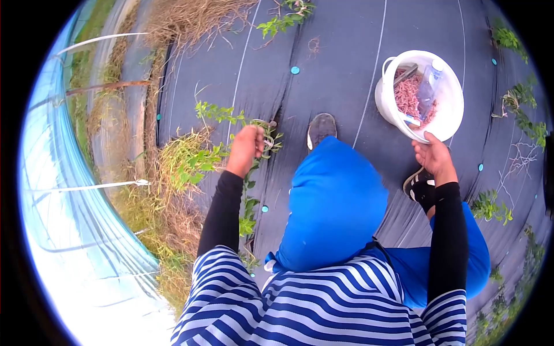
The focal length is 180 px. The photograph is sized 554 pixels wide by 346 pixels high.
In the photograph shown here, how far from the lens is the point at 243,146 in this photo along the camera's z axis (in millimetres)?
372

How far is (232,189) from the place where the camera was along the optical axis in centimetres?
36.2

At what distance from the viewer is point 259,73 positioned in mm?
569

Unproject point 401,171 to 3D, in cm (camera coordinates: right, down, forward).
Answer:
(43.7, -1.9, 59.0)

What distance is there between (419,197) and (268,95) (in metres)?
0.657

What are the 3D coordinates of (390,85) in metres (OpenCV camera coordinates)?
(0.241, -0.217, 0.329)

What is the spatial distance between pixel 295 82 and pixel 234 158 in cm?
39.0

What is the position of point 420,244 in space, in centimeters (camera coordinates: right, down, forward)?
(58.7, 30.4, 58.4)

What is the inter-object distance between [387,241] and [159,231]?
140.3 centimetres

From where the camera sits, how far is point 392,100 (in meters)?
0.344

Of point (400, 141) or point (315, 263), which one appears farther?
point (400, 141)

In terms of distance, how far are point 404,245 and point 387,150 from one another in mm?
434

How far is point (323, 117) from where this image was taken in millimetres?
574

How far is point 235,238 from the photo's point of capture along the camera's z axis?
0.370m

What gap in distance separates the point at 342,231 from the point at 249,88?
59.9 centimetres

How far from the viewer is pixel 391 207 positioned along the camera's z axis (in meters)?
0.642

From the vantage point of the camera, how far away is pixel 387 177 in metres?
0.622

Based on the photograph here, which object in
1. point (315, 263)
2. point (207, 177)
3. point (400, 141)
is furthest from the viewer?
point (207, 177)

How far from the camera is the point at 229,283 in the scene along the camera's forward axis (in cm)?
21.4

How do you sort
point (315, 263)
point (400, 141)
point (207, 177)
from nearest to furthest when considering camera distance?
point (315, 263)
point (400, 141)
point (207, 177)

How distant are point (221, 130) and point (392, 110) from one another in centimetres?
61.4
